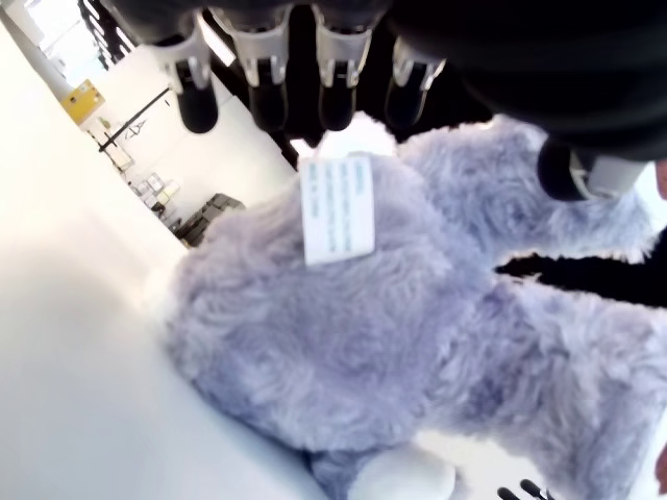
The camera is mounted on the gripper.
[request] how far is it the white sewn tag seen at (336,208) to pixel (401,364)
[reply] 4 cm
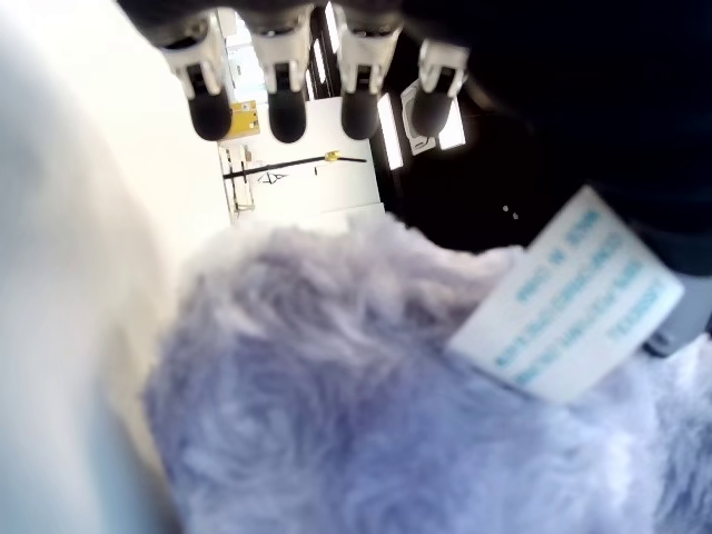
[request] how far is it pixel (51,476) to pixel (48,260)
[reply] 4 cm
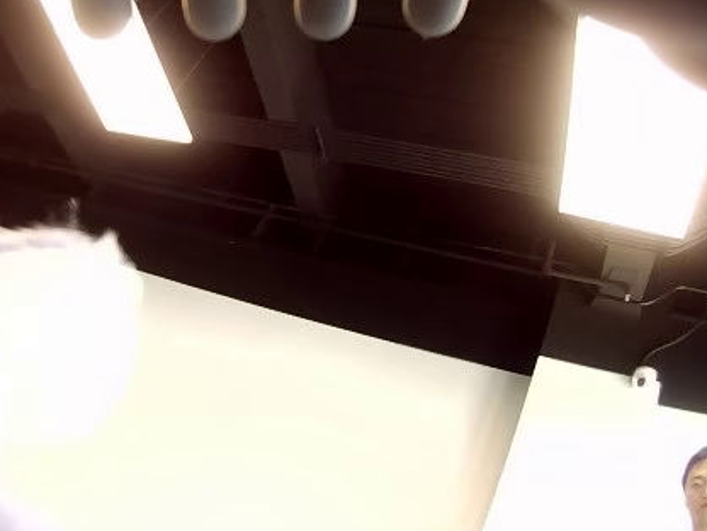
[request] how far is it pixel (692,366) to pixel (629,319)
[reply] 50 cm
